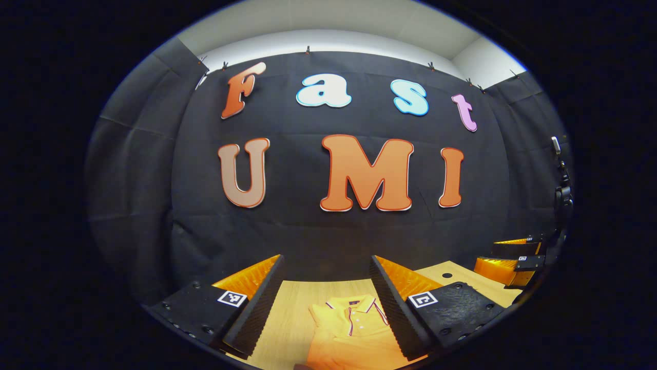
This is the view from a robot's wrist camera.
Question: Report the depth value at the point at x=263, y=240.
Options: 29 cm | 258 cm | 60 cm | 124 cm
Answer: 60 cm

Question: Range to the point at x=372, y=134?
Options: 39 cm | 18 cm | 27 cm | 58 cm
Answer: 58 cm

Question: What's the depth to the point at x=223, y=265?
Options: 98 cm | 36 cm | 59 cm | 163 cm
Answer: 59 cm

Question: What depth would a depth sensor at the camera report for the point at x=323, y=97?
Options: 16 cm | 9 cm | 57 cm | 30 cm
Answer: 57 cm

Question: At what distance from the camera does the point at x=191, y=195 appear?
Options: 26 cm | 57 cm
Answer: 57 cm

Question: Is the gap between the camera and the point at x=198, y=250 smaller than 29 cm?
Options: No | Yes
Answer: No

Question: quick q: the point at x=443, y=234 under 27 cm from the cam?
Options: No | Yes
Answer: No

